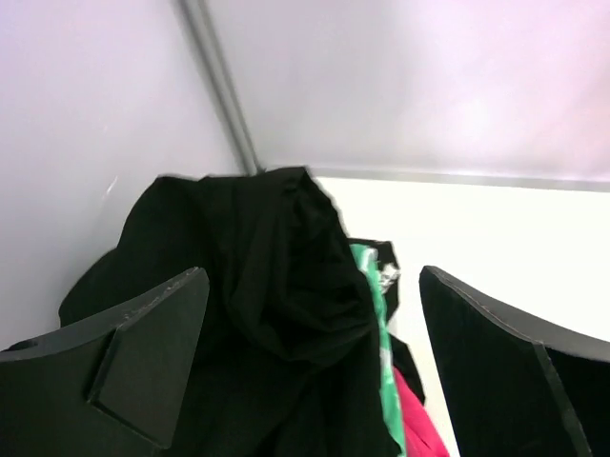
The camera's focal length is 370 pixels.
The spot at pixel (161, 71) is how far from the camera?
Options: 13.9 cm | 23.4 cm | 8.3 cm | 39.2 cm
39.2 cm
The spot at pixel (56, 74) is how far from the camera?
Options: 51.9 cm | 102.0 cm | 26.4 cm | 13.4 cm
26.4 cm
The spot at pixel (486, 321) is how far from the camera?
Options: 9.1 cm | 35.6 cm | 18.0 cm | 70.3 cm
9.1 cm
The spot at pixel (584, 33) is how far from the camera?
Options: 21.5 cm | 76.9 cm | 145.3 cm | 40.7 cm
40.7 cm
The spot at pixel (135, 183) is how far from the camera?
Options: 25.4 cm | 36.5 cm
36.5 cm
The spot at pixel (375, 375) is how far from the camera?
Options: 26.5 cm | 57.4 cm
26.5 cm
